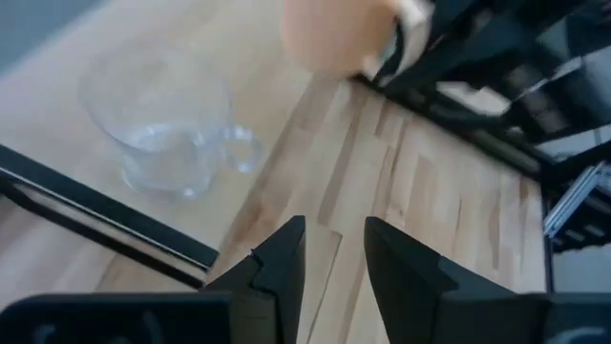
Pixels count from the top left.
Side to side, the width of the cup located at [156, 96] is about 4 in.
In terms of distance to the camera, between the orange mug and the cup located at [156, 96] the larger belongs to the cup.
The handle located at [236, 133] sits 11 in from the camera.
